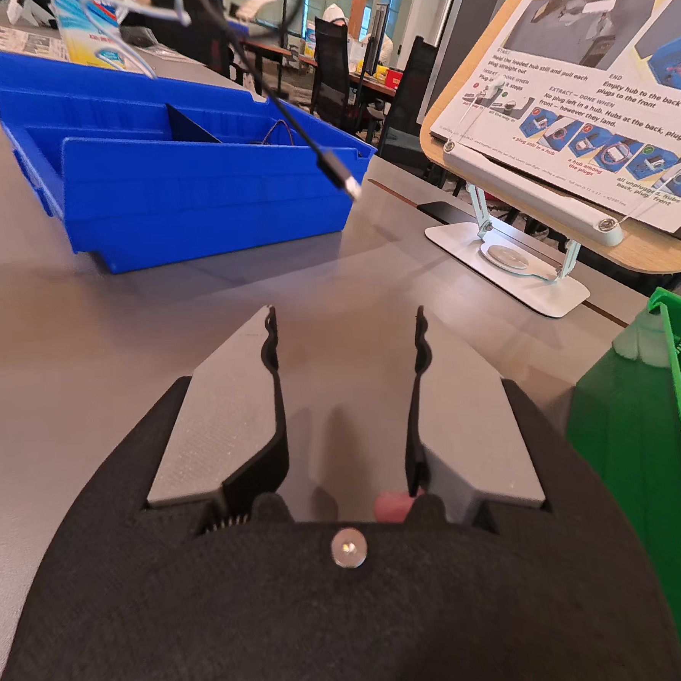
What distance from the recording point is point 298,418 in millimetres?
200

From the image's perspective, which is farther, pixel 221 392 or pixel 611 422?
pixel 611 422

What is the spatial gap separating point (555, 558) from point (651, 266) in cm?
33.6

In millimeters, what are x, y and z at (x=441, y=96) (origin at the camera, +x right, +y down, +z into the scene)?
(131, -317, 389)

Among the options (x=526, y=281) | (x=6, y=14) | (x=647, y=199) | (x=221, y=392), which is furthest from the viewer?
(x=6, y=14)

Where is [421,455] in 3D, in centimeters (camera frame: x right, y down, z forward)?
(1.9, 2.6, 7.1)

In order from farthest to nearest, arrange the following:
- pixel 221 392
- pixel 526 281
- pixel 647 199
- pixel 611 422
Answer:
pixel 526 281 > pixel 647 199 > pixel 611 422 > pixel 221 392

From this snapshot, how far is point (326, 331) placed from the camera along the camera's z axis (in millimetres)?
264

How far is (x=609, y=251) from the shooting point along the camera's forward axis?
28.1 cm

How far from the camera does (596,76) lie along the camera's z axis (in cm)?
29.4

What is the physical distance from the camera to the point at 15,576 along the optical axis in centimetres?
12.5

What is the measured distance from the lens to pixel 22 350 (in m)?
0.192

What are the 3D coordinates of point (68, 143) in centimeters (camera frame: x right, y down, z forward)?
(-15.5, -11.3, 17.7)

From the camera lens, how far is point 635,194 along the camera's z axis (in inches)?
10.53

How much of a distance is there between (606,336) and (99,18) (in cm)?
88.0

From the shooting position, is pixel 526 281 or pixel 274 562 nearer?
pixel 274 562

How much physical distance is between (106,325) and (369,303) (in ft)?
0.701

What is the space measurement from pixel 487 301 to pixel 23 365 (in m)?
0.410

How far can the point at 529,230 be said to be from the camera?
88.33 inches

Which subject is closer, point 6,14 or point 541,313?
point 541,313

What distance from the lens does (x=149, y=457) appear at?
0.069 meters

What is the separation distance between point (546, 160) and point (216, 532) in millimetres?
412

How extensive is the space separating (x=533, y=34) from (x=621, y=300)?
375 millimetres
